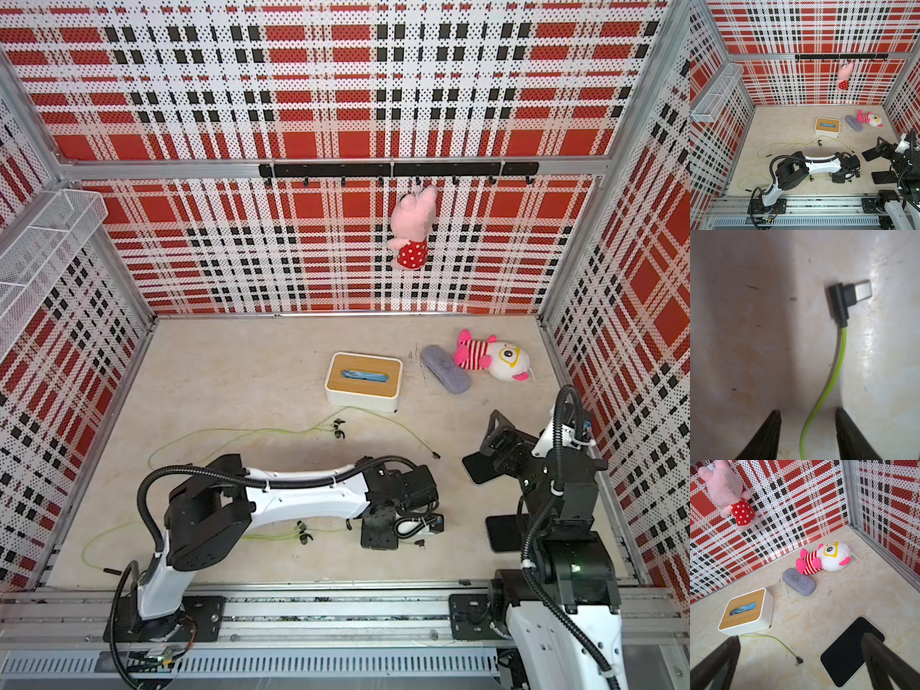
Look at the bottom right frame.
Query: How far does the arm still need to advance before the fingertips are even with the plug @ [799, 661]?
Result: Roughly 13.8 cm
